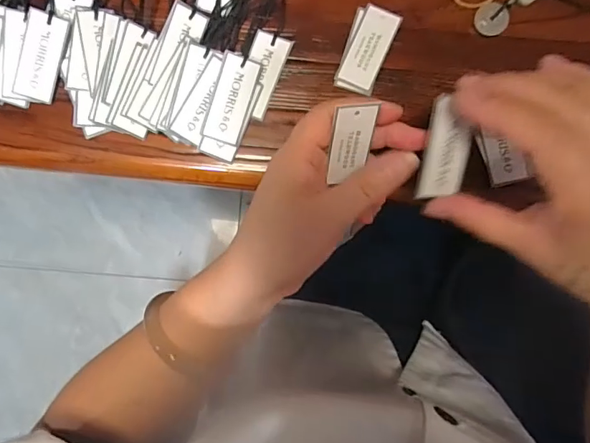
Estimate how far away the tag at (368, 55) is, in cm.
32.5
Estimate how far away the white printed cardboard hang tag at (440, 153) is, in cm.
26.1
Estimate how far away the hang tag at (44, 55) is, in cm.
32.1
